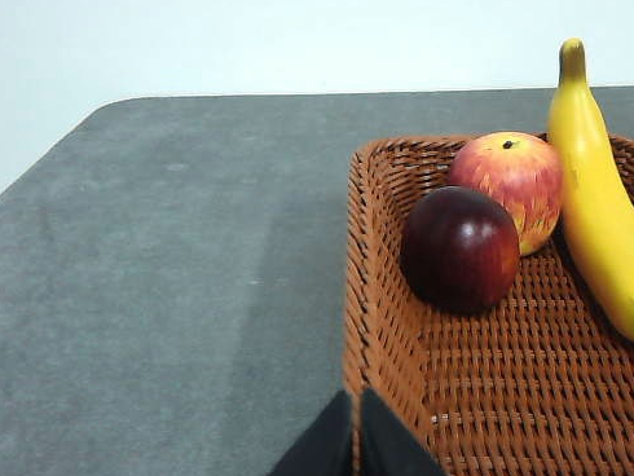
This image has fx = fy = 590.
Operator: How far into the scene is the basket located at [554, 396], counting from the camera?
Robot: Looking through the camera, the basket located at [554, 396] is about 26.4 cm away.
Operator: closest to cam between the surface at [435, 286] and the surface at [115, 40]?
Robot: Depth-wise, of the surface at [435, 286] and the surface at [115, 40], the nearer is the surface at [435, 286].
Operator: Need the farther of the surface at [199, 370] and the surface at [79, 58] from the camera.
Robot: As for the surface at [199, 370] and the surface at [79, 58], the farther away is the surface at [79, 58].
